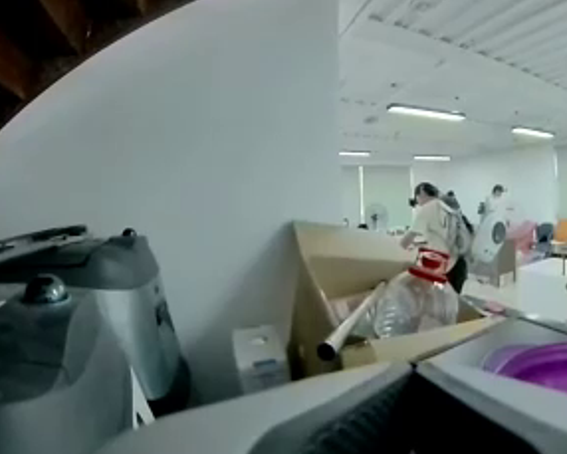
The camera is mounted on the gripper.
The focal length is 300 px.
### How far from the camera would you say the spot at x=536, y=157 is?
Looks like 13.6 ft.

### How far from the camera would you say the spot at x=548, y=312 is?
Looks like 7.0 ft.

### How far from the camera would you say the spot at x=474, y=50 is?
Looks like 6.9 ft.

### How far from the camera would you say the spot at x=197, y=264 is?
Looks like 4.3 ft.

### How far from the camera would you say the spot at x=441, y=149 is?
Looks like 17.0 ft.

